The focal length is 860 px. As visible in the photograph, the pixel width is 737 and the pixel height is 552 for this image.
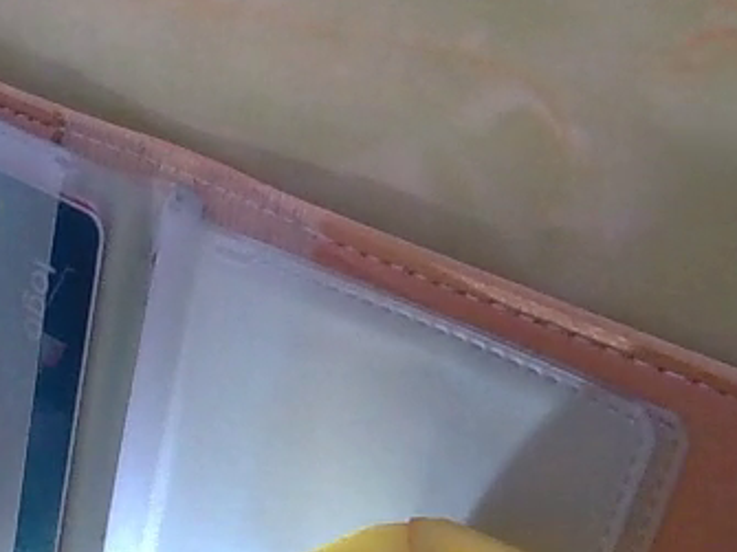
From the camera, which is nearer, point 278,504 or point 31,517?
point 278,504

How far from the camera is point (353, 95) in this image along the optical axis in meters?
0.098

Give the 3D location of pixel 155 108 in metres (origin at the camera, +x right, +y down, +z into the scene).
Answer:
(-0.028, -0.022, 0.114)

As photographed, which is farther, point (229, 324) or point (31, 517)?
point (31, 517)

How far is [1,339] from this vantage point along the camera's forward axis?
12.4 cm

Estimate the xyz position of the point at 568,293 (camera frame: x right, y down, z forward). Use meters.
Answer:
(0.021, 0.002, 0.090)

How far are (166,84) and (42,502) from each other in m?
0.063

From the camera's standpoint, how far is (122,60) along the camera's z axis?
0.116 m

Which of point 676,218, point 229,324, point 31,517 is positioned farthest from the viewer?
point 31,517

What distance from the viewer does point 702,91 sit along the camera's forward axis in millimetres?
79

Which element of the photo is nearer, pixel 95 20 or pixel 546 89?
pixel 546 89

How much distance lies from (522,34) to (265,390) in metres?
0.051

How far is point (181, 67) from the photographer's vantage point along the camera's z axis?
0.363ft

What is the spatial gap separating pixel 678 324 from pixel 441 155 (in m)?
0.031

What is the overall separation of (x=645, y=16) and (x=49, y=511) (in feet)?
0.342

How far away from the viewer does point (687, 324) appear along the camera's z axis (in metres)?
0.084

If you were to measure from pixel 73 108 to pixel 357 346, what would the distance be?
5.7 centimetres

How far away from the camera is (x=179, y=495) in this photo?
0.115 m

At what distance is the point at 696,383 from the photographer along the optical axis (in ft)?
0.272

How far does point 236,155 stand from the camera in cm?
10.9

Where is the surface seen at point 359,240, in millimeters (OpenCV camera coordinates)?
(-1, -4, 99)

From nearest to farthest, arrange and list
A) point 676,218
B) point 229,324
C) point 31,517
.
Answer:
point 676,218, point 229,324, point 31,517

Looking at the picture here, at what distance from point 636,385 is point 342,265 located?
0.114 feet
